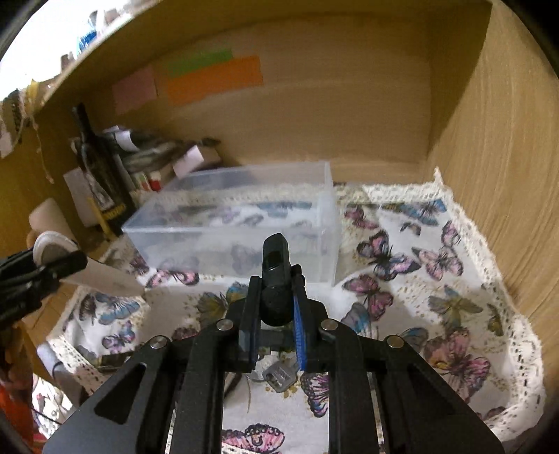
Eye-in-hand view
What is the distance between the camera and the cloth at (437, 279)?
From the lens, the cloth at (437, 279) is about 19.1 centimeters away.

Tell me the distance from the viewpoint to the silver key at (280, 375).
The distance from the camera to the silver key at (280, 375) is 14.9 centimeters.

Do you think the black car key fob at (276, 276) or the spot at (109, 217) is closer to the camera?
Of the black car key fob at (276, 276) and the spot at (109, 217), the lower depth value goes to the black car key fob at (276, 276).

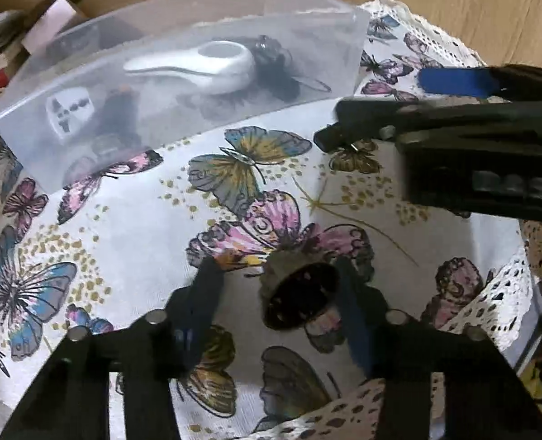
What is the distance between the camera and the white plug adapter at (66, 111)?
From the lens, the white plug adapter at (66, 111) is about 11.5 centimeters away.

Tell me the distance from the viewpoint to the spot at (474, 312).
The distance from the camera to the spot at (474, 312) is 10.5 centimeters.

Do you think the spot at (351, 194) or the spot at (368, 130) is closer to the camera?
Of the spot at (351, 194) and the spot at (368, 130), the lower depth value goes to the spot at (368, 130).

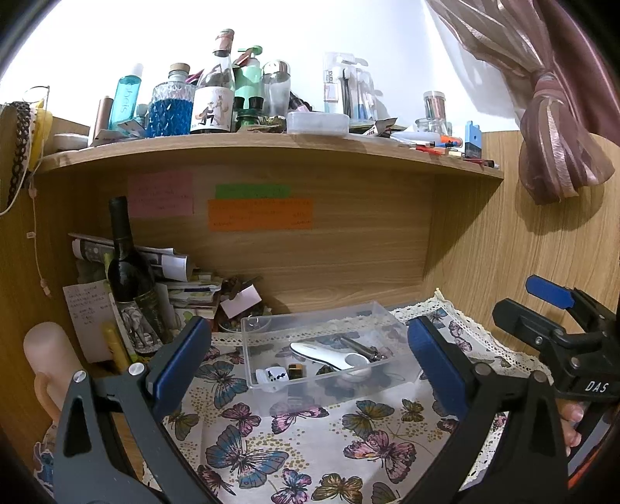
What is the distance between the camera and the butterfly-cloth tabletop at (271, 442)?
From the lens, the butterfly-cloth tabletop at (271, 442) is about 21.9 centimeters away.

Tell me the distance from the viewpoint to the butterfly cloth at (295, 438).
The distance from the camera to the butterfly cloth at (295, 438) is 22.8 centimeters.

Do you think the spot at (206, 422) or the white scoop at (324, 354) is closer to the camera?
Of the spot at (206, 422) and the white scoop at (324, 354), the lower depth value goes to the spot at (206, 422).

